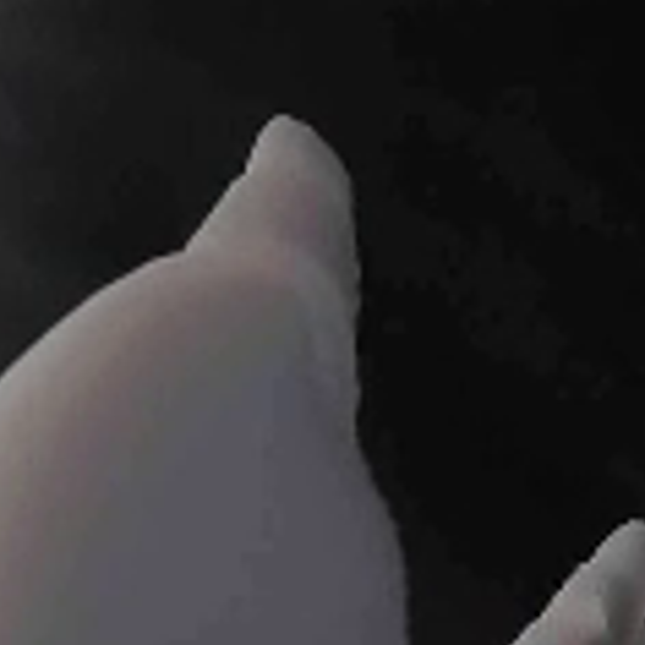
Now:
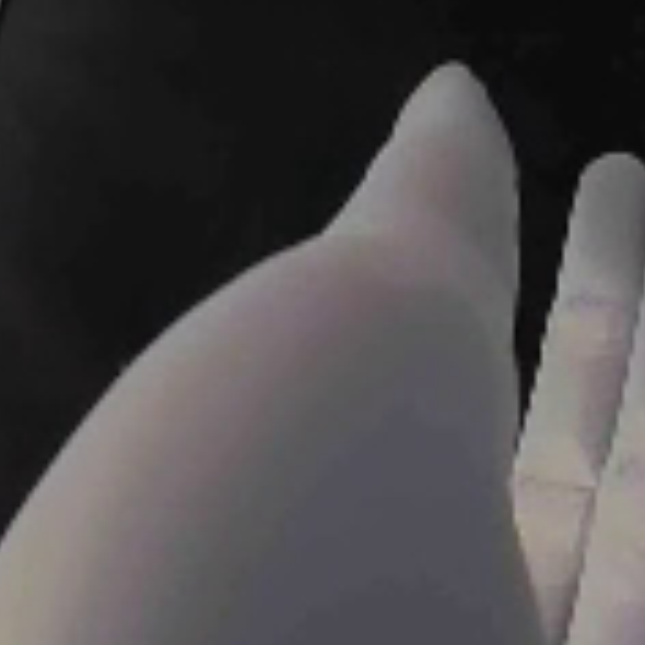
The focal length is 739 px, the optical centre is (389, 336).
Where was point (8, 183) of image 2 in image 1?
[9, 167]
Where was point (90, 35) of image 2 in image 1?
out of view
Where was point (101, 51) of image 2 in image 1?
[73, 11]
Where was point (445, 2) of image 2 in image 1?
out of view
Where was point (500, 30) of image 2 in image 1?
out of view
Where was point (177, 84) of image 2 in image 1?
[153, 23]
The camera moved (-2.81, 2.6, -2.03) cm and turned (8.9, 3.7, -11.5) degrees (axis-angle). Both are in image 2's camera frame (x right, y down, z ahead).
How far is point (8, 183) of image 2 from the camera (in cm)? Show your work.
In image 1: (9, 167)
Lens distortion: too large to triangulate
Depth: about 116.2 cm
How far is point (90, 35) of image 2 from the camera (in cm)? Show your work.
In image 1: out of view, so can't triangulate
Depth: about 114.4 cm
